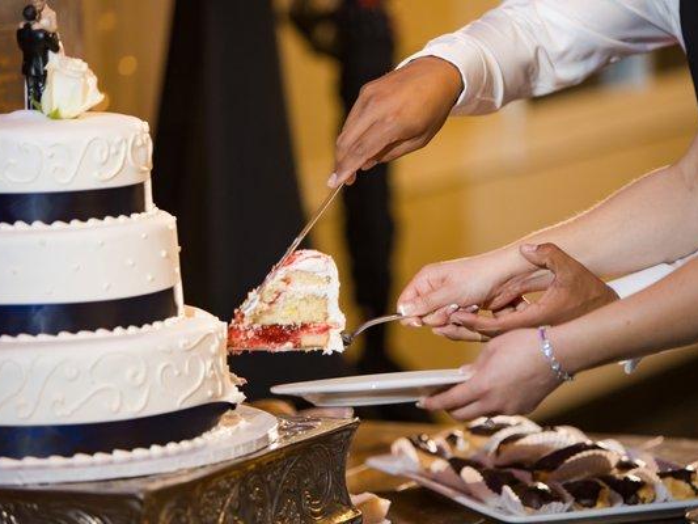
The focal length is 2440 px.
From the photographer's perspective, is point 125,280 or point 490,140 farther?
point 490,140

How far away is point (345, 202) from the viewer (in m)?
8.84

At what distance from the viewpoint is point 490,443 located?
14.1 feet

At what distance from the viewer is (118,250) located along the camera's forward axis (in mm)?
3216

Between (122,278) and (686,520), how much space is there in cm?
109

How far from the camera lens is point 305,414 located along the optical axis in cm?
391

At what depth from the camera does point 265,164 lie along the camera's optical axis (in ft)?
24.9

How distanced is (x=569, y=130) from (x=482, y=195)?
104cm

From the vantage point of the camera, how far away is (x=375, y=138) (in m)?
3.84

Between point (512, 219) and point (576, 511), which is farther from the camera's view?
point (512, 219)

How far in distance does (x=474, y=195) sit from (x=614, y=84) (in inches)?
82.3

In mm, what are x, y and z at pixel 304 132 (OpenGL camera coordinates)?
(-178, 517, -9773)

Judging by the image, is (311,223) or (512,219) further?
(512,219)

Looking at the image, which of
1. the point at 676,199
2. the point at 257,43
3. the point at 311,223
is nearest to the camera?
the point at 311,223

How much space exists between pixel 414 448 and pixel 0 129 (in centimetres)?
138

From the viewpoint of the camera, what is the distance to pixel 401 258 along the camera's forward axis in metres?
10.2

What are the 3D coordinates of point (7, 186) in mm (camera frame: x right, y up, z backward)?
(-446, 98, -3181)

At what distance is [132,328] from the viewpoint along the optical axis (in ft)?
10.6

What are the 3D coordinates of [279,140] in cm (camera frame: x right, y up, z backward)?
(-22, 38, -759)

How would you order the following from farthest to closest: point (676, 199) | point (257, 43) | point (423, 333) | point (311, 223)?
point (423, 333) → point (257, 43) → point (676, 199) → point (311, 223)

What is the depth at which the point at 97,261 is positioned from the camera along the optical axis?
319 centimetres

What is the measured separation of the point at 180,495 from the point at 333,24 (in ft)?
17.7

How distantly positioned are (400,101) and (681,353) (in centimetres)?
901
